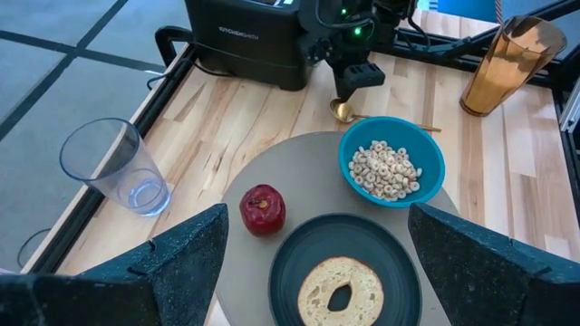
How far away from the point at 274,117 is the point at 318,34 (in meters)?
0.172

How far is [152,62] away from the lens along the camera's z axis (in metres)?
1.818

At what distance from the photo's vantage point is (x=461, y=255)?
0.078m

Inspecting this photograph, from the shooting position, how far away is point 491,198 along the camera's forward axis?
0.476 m

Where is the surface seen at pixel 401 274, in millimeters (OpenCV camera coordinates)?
(146, 147, 395)

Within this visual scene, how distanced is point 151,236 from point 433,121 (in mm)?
526

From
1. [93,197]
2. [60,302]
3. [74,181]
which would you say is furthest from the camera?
[74,181]

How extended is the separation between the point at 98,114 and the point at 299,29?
1.576 metres

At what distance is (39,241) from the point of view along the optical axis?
126.8cm

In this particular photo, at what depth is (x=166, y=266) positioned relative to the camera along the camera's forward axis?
0.064m

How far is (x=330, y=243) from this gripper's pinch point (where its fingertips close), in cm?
32.4

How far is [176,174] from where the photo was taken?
1.594 feet

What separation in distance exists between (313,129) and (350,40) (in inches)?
6.46

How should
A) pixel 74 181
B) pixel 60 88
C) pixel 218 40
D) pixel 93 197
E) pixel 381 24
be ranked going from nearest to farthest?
pixel 93 197
pixel 218 40
pixel 381 24
pixel 74 181
pixel 60 88

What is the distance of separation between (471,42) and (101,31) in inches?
88.42

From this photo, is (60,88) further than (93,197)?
Yes

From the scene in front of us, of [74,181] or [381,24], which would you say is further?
[74,181]

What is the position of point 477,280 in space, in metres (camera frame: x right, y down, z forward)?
(0.046, 0.029, 0.073)

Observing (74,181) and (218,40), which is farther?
(74,181)

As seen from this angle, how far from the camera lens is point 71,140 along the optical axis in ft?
1.116

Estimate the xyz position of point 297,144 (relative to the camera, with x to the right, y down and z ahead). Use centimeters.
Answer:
(0.9, -3.8, 51.9)

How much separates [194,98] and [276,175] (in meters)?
0.234

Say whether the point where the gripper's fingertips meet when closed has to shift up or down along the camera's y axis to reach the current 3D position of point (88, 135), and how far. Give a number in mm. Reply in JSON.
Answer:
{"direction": "up", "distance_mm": 56}

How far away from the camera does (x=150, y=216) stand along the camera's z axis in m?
0.449

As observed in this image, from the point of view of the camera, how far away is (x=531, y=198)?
1.567 ft

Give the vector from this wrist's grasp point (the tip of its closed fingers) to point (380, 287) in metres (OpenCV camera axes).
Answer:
(0.102, 0.137, 0.265)

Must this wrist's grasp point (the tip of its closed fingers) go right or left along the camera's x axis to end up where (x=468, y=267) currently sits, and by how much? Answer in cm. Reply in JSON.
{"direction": "right", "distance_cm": 3.6}
